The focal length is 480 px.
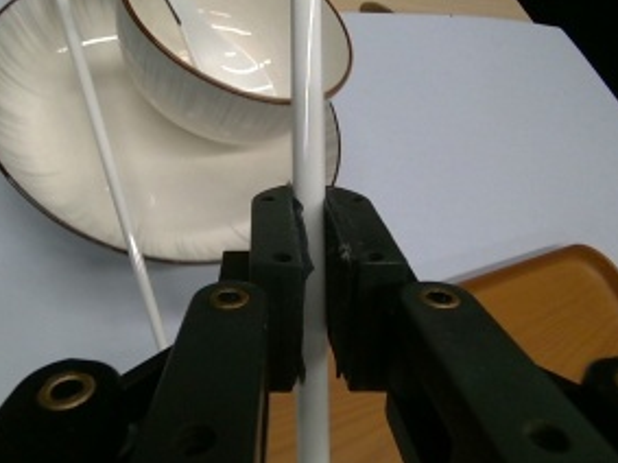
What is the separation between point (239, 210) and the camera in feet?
0.806

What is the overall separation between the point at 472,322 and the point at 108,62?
0.248 metres

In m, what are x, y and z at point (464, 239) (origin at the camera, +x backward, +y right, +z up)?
(-0.320, 0.102, -0.005)

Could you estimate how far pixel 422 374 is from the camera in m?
0.068

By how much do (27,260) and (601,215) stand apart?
42.2cm

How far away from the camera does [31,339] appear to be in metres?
0.181

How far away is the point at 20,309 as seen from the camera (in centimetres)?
18.3

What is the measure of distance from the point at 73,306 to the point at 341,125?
0.200 meters

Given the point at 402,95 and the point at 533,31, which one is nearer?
the point at 402,95

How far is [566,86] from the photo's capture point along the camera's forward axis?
49.0 centimetres

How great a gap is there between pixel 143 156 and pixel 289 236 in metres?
0.173

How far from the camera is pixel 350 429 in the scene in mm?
223

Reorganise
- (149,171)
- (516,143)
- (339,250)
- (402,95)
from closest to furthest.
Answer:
(339,250)
(149,171)
(402,95)
(516,143)

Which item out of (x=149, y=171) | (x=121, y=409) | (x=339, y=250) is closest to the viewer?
(x=121, y=409)

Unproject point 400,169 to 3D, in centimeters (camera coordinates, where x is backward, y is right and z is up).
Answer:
(-32.3, 6.1, 4.2)

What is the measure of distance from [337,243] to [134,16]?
15.1 cm

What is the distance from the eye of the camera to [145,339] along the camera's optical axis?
201mm

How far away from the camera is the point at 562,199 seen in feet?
1.290

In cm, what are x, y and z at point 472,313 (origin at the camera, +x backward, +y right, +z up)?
(-7.3, 2.4, -1.2)

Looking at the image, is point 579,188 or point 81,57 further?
point 579,188

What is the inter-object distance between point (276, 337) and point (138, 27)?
15.7 cm

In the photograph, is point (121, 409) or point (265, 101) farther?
point (265, 101)

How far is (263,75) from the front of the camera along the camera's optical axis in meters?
0.254
